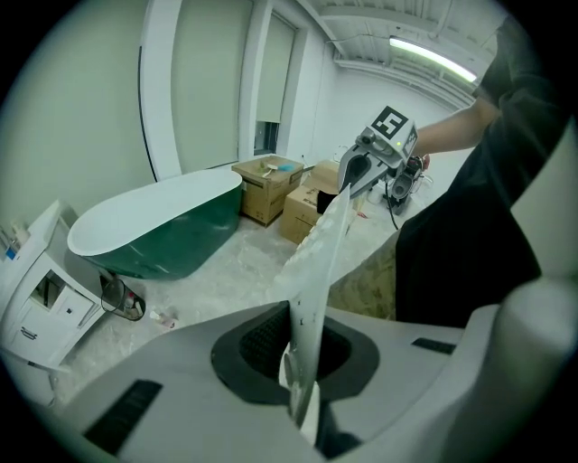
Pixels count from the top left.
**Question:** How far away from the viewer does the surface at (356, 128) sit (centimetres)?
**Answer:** 246cm or so.

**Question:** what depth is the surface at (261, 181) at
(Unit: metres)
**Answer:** I'd say 1.15m.

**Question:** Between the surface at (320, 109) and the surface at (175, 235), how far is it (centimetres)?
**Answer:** 341cm or so.

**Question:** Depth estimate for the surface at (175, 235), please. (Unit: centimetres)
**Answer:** Roughly 65cm.

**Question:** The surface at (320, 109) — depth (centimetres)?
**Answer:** It's 234cm away.

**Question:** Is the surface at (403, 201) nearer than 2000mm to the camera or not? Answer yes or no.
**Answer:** no

